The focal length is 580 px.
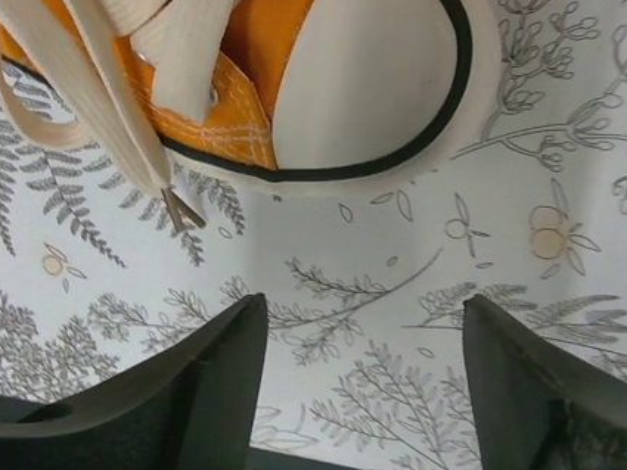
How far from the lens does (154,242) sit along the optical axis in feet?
0.682

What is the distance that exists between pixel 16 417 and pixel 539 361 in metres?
0.219

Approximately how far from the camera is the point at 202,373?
0.312 ft

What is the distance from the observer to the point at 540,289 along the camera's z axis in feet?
0.596

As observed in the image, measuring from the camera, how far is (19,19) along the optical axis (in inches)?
5.52

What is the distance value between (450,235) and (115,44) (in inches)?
4.37

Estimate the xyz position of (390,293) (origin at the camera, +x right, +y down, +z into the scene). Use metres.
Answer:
(0.026, 0.020, 0.193)

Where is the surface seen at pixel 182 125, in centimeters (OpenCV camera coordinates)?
(-3.3, -2.8, 15.2)

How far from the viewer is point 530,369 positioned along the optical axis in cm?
9.0

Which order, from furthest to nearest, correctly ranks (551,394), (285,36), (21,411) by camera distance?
(21,411), (285,36), (551,394)

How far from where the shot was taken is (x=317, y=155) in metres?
0.148

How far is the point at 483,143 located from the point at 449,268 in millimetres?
42

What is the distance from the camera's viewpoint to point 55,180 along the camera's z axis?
0.211 metres

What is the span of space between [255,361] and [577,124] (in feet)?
0.389

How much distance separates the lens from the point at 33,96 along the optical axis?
0.679 ft

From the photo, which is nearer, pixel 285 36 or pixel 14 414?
pixel 285 36

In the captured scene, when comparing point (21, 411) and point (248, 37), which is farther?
point (21, 411)

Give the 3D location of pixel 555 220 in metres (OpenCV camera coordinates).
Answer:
(0.077, -0.005, 0.177)

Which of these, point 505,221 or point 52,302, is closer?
point 505,221

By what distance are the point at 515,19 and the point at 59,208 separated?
16.6 centimetres

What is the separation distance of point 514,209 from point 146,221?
12.5 cm

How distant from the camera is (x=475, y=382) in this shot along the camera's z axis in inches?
5.05

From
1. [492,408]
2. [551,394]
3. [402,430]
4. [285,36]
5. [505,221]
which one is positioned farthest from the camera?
[402,430]
